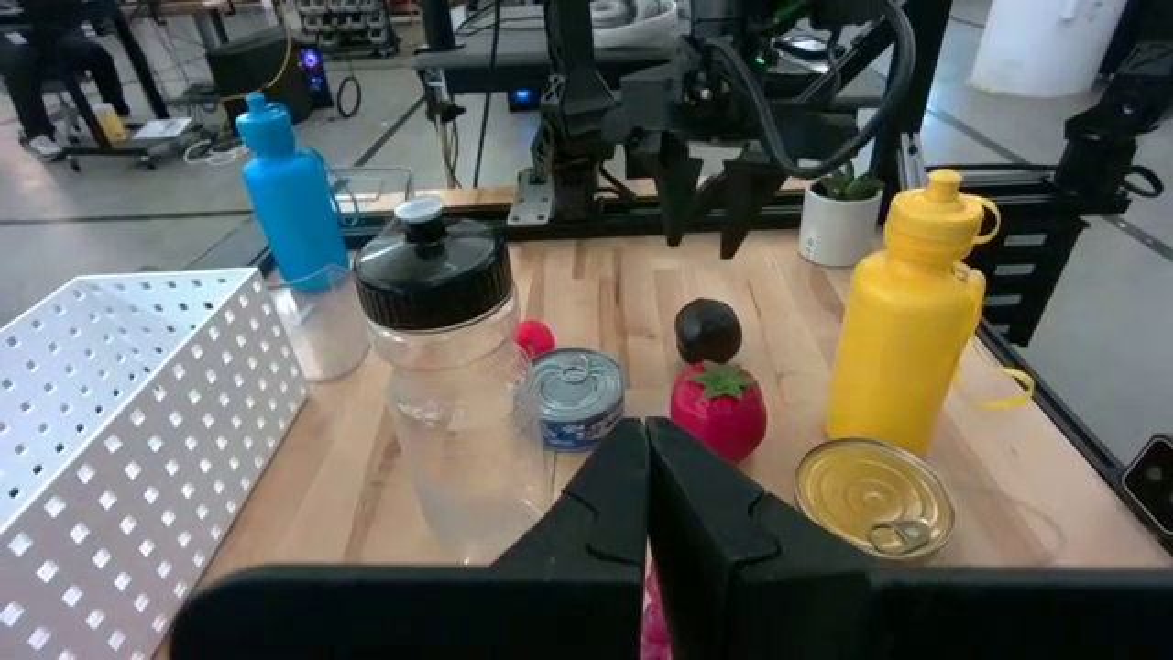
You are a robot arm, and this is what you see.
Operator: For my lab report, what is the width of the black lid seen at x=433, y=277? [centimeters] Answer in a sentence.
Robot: The true width of the black lid seen at x=433, y=277 is 6.3 cm.
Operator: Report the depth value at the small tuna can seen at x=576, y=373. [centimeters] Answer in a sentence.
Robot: Measured from the camera, the small tuna can seen at x=576, y=373 is 46.0 cm away.
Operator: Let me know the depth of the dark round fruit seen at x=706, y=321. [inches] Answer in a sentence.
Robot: The dark round fruit seen at x=706, y=321 sits 18.8 in from the camera.
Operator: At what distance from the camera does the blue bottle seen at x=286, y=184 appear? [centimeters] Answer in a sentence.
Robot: The range from the camera to the blue bottle seen at x=286, y=184 is 57.4 cm.
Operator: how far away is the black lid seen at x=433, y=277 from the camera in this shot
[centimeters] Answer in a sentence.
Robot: From the lens, the black lid seen at x=433, y=277 is about 23.6 cm away.
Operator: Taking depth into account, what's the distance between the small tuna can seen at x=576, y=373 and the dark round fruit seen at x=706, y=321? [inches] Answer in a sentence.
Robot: The dark round fruit seen at x=706, y=321 lies at a distance from the small tuna can seen at x=576, y=373 of about 4.4 in.
